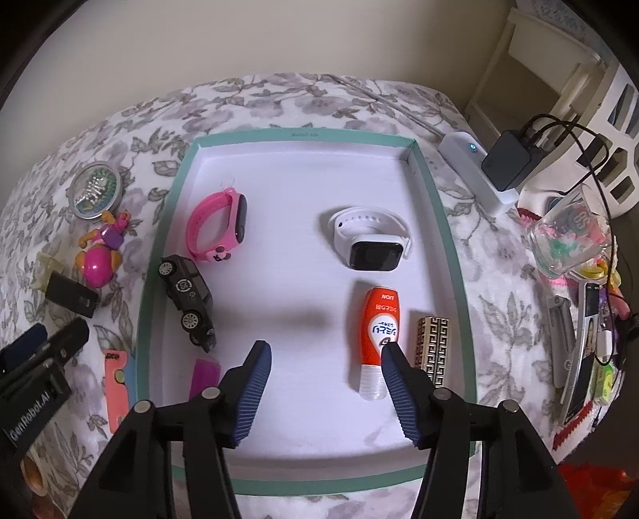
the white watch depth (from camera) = 0.16 metres
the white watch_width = 0.06 metres
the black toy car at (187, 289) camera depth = 0.14 metres
